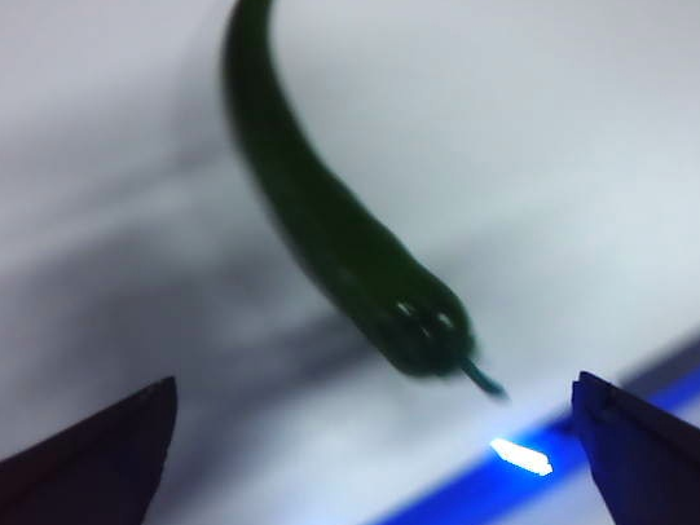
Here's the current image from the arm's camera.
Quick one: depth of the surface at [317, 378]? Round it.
Roughly 21 centimeters from the viewpoint.
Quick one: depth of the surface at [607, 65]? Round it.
Roughly 25 centimeters from the viewpoint.
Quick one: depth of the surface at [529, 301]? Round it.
Roughly 22 centimeters from the viewpoint.
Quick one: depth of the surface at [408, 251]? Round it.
Roughly 21 centimeters from the viewpoint.
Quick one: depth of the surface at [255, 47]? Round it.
Roughly 22 centimeters from the viewpoint.
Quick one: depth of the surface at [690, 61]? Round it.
Roughly 25 centimeters from the viewpoint.
